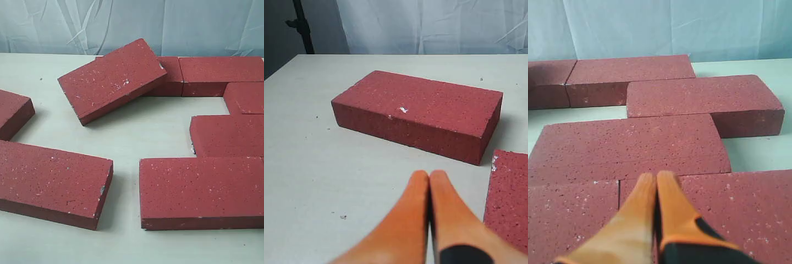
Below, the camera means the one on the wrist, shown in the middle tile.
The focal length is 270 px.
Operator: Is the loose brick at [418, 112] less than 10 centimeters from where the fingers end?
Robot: No
